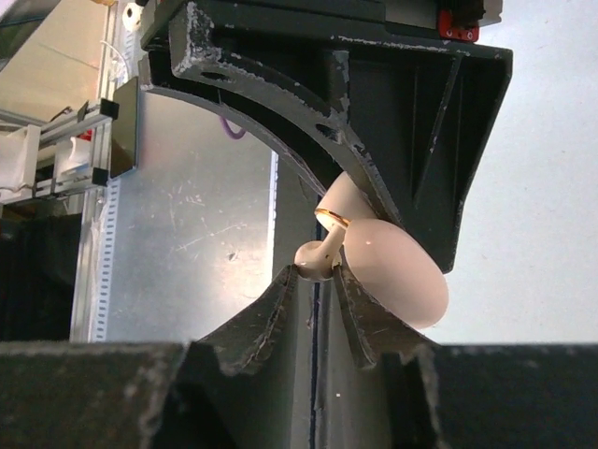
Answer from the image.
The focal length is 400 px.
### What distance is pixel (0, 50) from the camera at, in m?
0.095 m

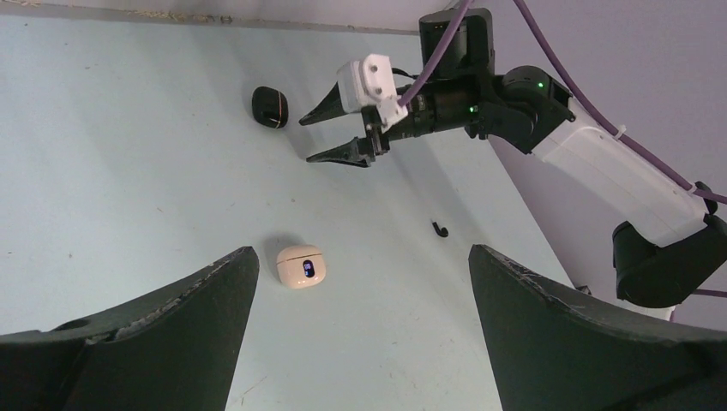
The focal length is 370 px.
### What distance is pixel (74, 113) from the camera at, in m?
0.325 m

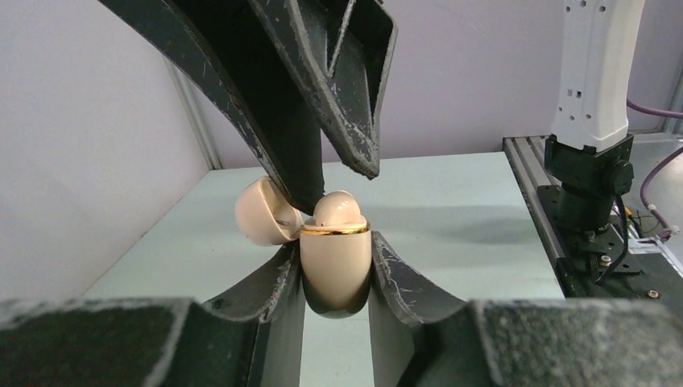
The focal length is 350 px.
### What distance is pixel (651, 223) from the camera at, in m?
0.472 m

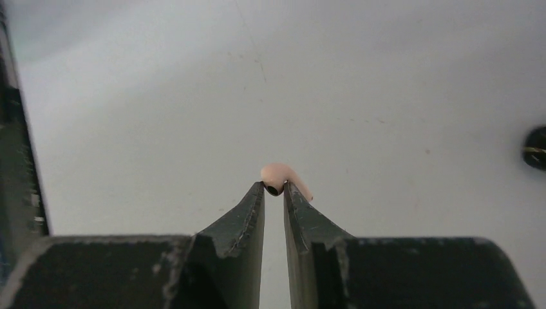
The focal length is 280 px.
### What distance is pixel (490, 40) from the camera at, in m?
0.292 m

